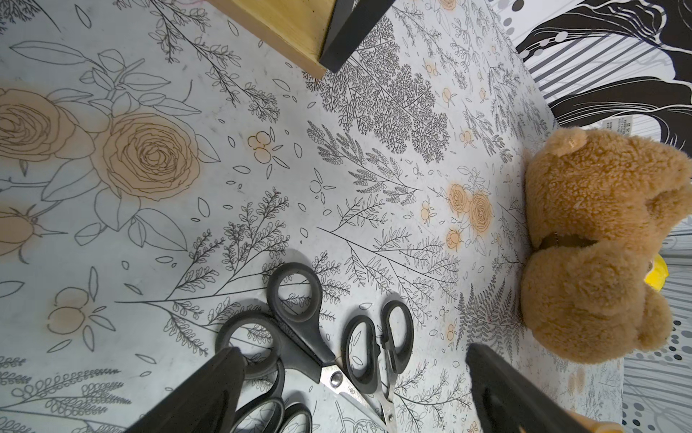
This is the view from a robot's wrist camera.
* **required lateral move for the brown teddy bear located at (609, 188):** right
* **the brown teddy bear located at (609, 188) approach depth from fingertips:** 16.7 cm
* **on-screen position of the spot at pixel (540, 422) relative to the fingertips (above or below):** below
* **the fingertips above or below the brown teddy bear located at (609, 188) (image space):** below
